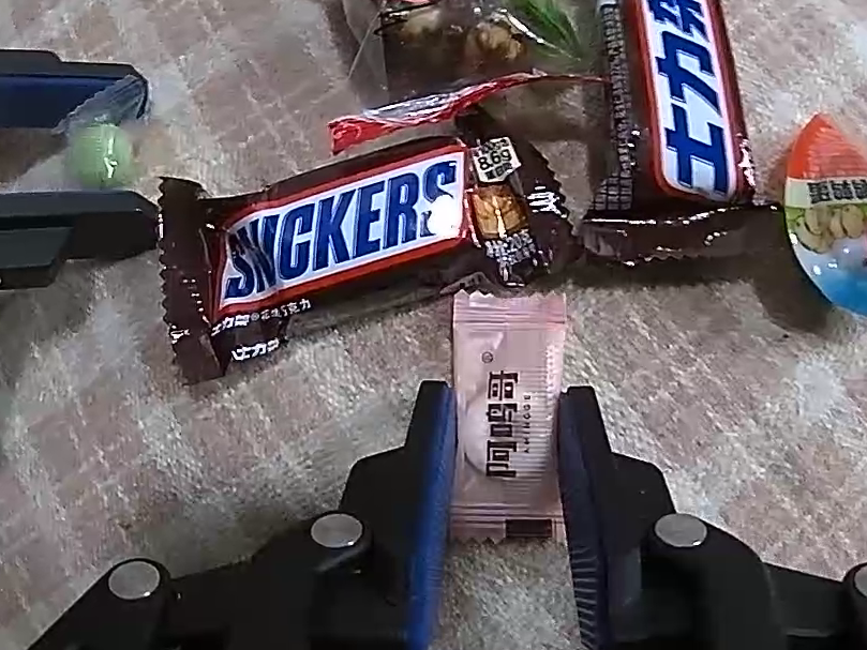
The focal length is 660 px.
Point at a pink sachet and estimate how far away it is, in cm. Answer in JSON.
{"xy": [508, 341], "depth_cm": 12.5}
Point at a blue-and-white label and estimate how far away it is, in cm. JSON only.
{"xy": [342, 230], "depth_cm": 11.6}
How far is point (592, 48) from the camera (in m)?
0.13
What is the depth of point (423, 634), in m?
0.07
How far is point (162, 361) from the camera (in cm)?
12.4
